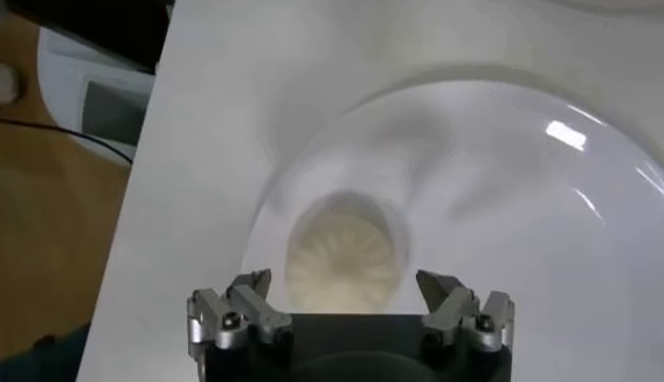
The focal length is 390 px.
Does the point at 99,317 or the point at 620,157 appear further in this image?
the point at 99,317

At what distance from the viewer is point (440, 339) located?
0.15 meters

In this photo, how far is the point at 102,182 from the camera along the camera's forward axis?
112.5 centimetres

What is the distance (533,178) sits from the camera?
0.898 feet

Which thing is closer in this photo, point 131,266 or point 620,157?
point 620,157

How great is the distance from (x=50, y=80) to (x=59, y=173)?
0.35m

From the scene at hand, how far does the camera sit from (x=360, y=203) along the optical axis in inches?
11.14

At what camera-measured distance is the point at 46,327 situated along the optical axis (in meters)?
1.12

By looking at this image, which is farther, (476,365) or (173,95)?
(173,95)

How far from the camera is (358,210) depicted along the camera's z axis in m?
0.28

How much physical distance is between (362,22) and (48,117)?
4.076 ft

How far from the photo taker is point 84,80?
87.8 cm

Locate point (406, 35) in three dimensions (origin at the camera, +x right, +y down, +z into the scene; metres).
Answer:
(0.057, -0.120, 0.298)

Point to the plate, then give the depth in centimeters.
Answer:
(603, 206), 26.6 centimeters

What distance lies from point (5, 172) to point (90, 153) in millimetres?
298

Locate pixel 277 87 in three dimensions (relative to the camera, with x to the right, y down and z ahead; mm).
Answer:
(-43, -82, 305)

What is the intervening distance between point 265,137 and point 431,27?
0.15m

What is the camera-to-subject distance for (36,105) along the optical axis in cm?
116.9
